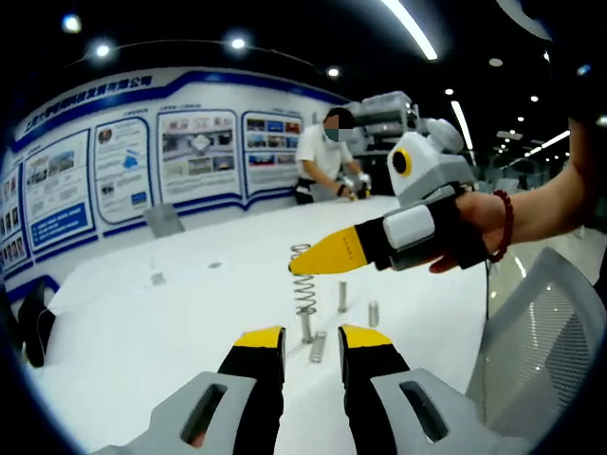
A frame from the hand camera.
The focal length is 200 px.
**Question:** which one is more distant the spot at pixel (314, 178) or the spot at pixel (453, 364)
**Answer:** Farther: the spot at pixel (314, 178)

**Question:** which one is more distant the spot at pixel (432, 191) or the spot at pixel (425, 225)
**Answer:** Farther: the spot at pixel (432, 191)

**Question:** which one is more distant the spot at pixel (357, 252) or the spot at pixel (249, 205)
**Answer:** Farther: the spot at pixel (249, 205)

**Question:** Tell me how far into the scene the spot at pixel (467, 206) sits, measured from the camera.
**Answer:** Around 5.0 in.

